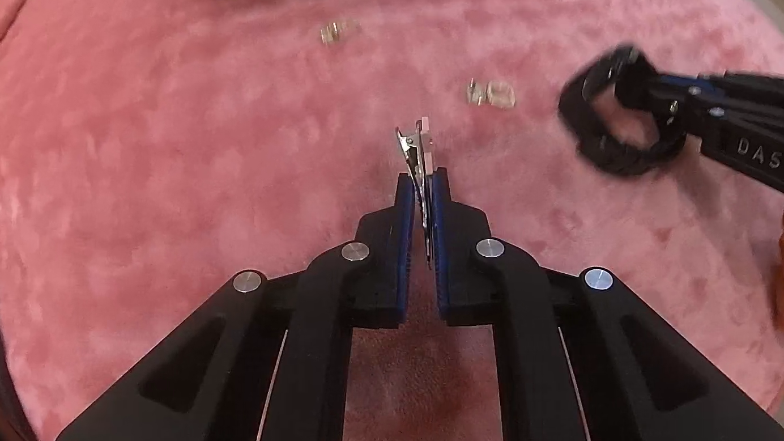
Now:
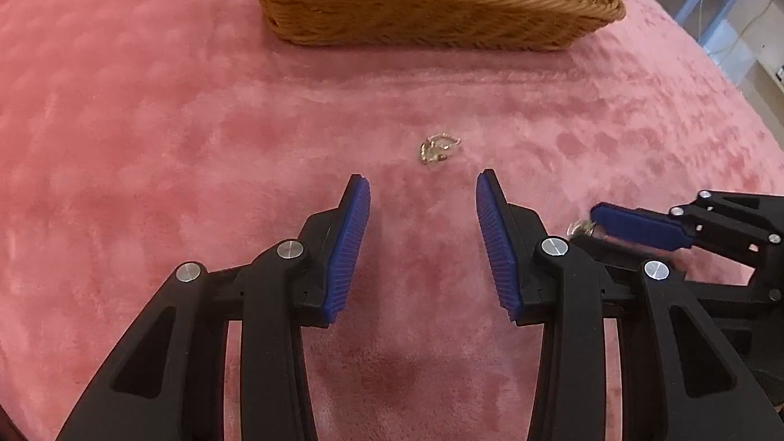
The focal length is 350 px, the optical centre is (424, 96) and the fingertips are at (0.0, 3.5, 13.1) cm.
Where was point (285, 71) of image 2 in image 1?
[226, 8]
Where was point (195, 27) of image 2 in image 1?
out of view
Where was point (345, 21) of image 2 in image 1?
out of view
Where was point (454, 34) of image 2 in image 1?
out of view
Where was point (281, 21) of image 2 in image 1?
out of view
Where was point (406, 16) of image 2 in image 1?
out of view
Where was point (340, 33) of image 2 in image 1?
out of view
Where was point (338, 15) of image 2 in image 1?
out of view
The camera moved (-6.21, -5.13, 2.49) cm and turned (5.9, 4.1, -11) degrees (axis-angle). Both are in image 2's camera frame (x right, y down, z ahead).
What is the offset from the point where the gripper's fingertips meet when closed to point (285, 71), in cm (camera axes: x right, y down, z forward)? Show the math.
In image 1: (226, 8)
Lens distortion: too large to triangulate
Depth ~ 17.4 cm
Right of the camera ~ -7.3 cm
Down from the camera ~ -1.3 cm
From the fingertips = (right, down, depth) - fingertips = (-7.3, -1.3, 17.4) - (0.0, 3.5, 13.1) = (-7.3, -4.8, 4.3) cm
Between the fingers? no
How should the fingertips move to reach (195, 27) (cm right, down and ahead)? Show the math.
In image 1: out of view, so can't triangulate
Depth ~ 17.4 cm
Right of the camera ~ -13.7 cm
Down from the camera ~ -4.1 cm
From the fingertips = (right, down, depth) - fingertips = (-13.7, -4.1, 17.4) - (0.0, 3.5, 13.1) = (-13.7, -7.6, 4.3) cm
Between the fingers? no
